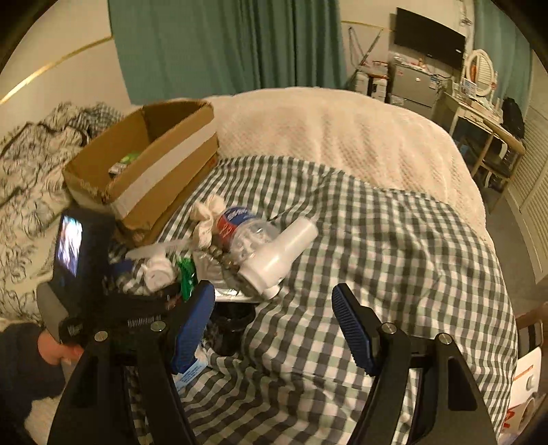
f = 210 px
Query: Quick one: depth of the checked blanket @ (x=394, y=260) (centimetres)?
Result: Roughly 20.7 cm
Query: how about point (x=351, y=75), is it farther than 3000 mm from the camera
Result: No
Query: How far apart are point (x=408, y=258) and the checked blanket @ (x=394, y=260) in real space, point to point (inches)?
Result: Roughly 0.7 in
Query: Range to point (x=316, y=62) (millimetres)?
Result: Roughly 1639 mm
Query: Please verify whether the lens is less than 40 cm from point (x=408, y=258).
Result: Yes
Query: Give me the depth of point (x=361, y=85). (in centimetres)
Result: Roughly 133.6 cm
